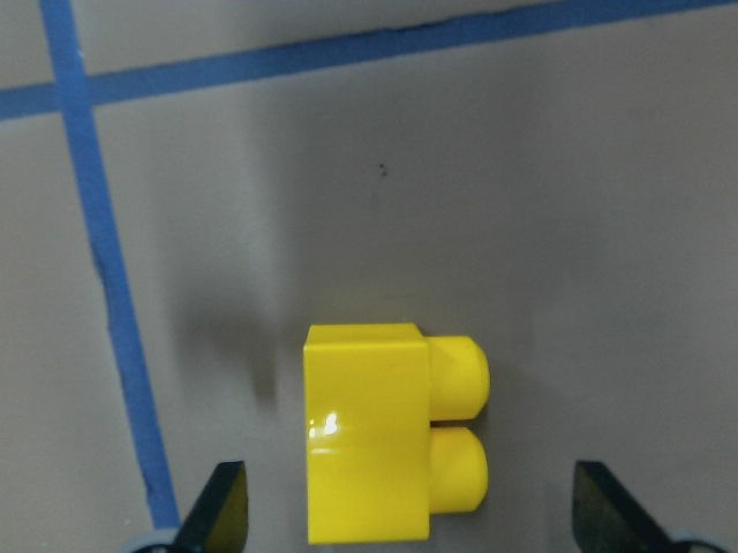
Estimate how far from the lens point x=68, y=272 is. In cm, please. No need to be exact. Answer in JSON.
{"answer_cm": 17}
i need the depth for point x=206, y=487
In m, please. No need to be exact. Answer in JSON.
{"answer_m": 0.13}
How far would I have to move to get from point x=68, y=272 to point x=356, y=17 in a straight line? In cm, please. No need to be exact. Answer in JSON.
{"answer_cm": 12}
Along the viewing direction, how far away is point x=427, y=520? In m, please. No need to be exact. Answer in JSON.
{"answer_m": 0.16}
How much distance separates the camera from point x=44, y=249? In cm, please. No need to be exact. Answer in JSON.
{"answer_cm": 17}
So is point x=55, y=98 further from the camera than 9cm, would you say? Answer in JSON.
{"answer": true}
